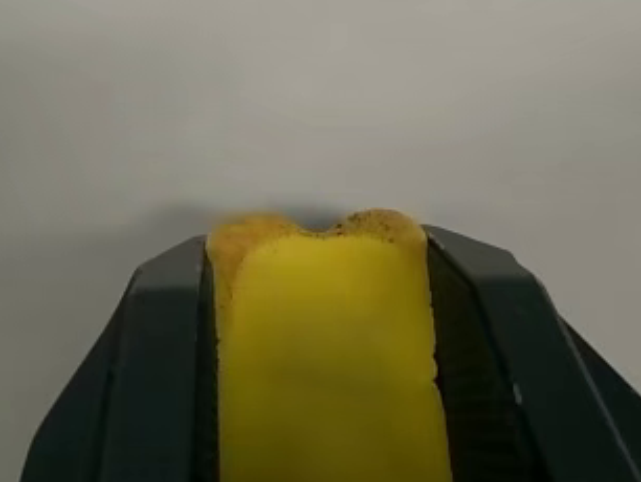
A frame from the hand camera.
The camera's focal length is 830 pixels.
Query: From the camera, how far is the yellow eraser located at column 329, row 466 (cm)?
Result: Looks like 9.2 cm.
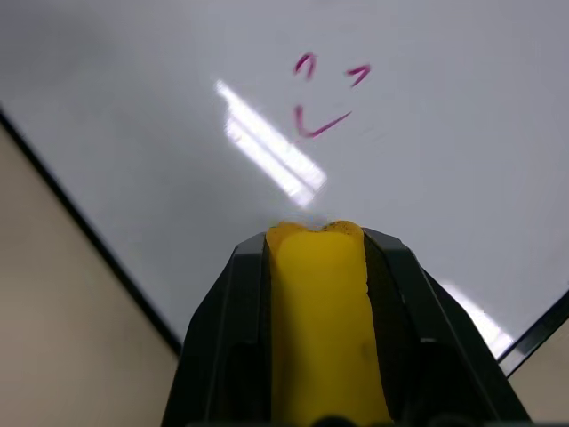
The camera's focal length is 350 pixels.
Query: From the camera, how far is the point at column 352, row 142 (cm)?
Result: Looks like 12.4 cm.
